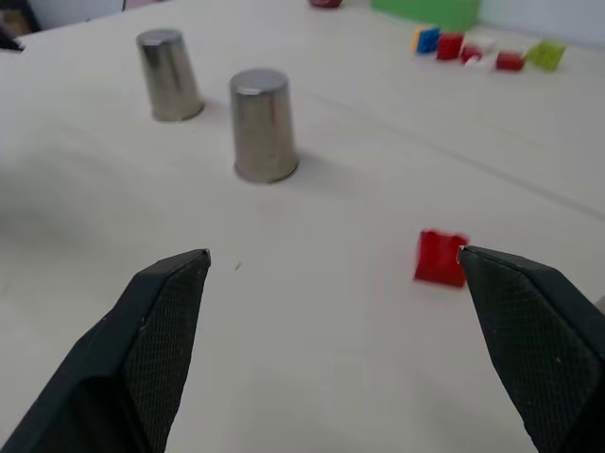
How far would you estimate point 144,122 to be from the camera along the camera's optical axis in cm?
39.5

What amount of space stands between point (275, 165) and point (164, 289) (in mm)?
244

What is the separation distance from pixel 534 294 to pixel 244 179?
271 millimetres

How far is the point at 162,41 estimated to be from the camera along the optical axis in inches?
13.70

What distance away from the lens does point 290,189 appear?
0.311 metres

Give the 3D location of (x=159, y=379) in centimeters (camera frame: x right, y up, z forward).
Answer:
(-2.5, -2.8, 6.7)

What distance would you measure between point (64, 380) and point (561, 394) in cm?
8.2

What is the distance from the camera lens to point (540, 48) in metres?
0.484

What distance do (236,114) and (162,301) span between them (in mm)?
239

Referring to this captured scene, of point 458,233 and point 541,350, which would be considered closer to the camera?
point 541,350

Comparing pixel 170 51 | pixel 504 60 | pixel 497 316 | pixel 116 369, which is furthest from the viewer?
pixel 504 60

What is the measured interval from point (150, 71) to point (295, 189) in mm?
196

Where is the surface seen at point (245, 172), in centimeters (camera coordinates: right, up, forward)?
(-4.4, 4.6, 31.6)

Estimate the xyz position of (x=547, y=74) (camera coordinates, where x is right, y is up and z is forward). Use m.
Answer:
(0.321, 0.196, 0.473)

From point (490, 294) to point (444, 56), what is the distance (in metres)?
0.512

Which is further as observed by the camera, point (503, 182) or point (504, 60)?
point (504, 60)

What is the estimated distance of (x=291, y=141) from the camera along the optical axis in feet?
1.004

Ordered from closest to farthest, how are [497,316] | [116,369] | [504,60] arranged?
1. [116,369]
2. [497,316]
3. [504,60]

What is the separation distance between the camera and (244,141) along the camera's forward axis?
0.297 metres

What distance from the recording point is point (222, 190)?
31.1 centimetres

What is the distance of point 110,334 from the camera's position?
6.2 centimetres

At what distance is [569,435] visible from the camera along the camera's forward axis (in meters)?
0.062

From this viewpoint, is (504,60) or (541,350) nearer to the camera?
(541,350)
